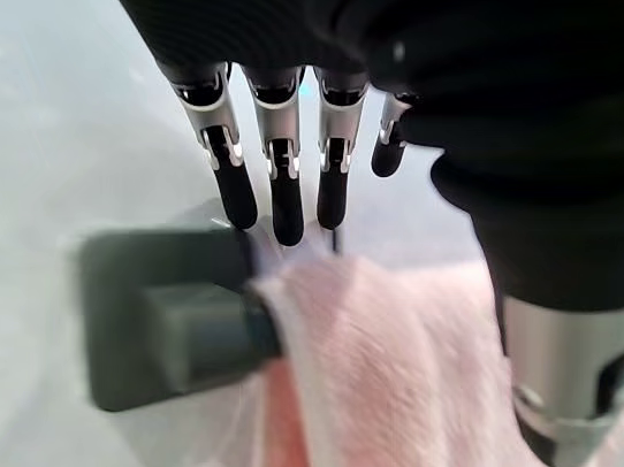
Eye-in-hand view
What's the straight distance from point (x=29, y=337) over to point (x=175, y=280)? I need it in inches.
2.1 in
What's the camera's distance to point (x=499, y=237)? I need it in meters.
0.062 m
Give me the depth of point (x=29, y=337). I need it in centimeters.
13.4 cm
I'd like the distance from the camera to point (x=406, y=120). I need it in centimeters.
6.8 cm
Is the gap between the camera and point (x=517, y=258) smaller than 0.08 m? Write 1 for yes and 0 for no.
1
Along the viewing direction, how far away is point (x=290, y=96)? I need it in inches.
5.3 in
